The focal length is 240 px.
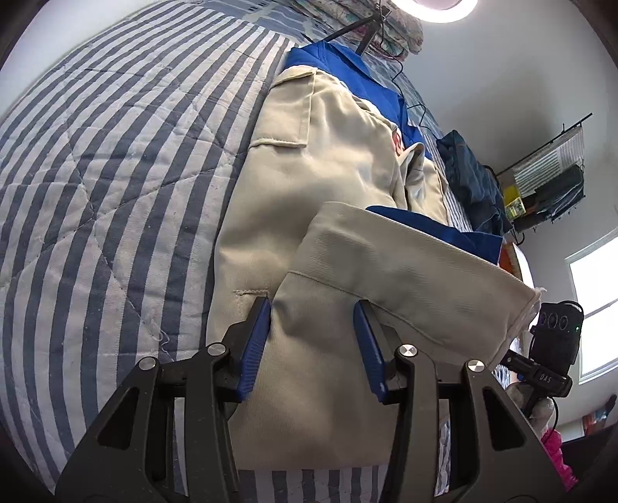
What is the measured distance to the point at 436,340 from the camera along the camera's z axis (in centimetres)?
10.0

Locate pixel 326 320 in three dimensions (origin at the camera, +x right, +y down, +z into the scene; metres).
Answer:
(0.008, 0.038, 0.114)

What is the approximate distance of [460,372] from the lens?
0.212ft

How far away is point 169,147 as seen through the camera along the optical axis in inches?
5.16

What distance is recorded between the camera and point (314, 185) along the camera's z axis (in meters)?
0.157

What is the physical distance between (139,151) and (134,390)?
13.8 cm

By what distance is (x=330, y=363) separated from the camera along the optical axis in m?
0.108

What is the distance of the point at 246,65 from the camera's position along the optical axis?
220mm

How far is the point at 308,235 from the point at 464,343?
101mm

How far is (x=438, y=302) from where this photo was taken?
10.1cm

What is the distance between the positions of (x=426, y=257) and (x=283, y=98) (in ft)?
0.592

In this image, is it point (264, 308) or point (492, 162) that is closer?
point (264, 308)

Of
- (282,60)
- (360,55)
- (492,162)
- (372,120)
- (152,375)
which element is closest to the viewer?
(152,375)

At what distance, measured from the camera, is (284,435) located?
0.085 m

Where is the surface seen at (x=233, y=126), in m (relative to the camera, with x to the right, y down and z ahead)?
(-0.062, -0.098, 0.171)

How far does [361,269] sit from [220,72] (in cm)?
24.2

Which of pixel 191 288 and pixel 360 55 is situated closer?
pixel 191 288
